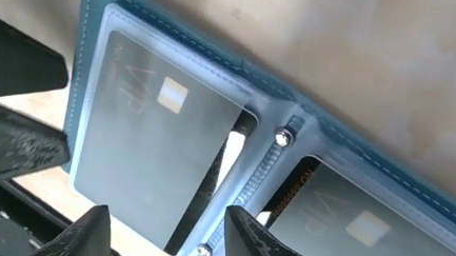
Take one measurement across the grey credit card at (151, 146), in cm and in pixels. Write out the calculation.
True size ≈ 5.1 cm
Endpoints: (90, 110), (203, 177)
Apparent size = sqrt((203 - 90)^2 + (177 - 110)^2) = 131 px
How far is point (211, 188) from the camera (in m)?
0.162
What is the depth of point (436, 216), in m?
0.123
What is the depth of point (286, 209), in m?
0.148
